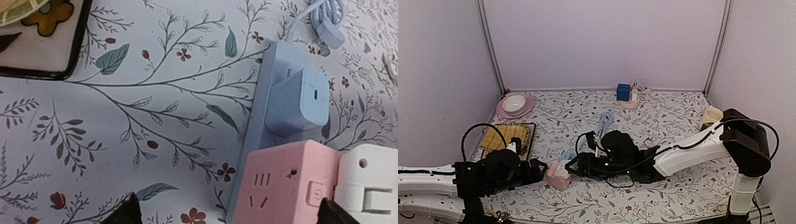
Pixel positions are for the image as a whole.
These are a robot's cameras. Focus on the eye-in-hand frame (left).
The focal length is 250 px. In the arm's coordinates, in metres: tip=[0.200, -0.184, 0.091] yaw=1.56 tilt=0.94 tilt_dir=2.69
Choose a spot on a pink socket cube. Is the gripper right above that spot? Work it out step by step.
Pink socket cube: at (274, 203)
Going straight down, the gripper lands at: (170, 200)
Gap right in the image ≈ 0.037 m
Gap up in the image ≈ 0.002 m
Image right, in the arm's axes = (cos(yaw), sin(yaw)) = (cos(1.56), sin(1.56)) = (0.011, 1.000)
Image up, in the arm's axes = (-sin(yaw), cos(yaw)) = (-1.000, 0.011)
Move = gap right · image right + gap up · image up = 0.037 · (0.011, 1.000) + 0.002 · (-1.000, 0.011) = (-0.002, 0.037) m
Target = tip + move = (0.200, -0.184) + (-0.002, 0.037) = (0.198, -0.147) m
Length of the move = √((-0.002)² + 0.037²) = 0.037 m
Lined up (within 0.02 m)? 0.037 ≥ 0.02, so no
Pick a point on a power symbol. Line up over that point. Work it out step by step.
Power symbol: at (316, 193)
Going straight down, the gripper lands at: (170, 200)
Gap right in the image ≈ 0.050 m
Gap up in the image ≈ 0.007 m
Image right, in the arm's axes = (cos(yaw), sin(yaw)) = (cos(1.56), sin(1.56)) = (0.011, 1.000)
Image up, in the arm's axes = (-sin(yaw), cos(yaw)) = (-1.000, 0.011)
Move = gap right · image right + gap up · image up = 0.050 · (0.011, 1.000) + 0.007 · (-1.000, 0.011) = (-0.006, 0.050) m
Target = tip + move = (0.200, -0.184) + (-0.006, 0.050) = (0.194, -0.134) m
Length of the move = √((-0.006)² + 0.050²) = 0.050 m
Lined up before moving (within 0.02 m)? 0.050 ≥ 0.02, so no
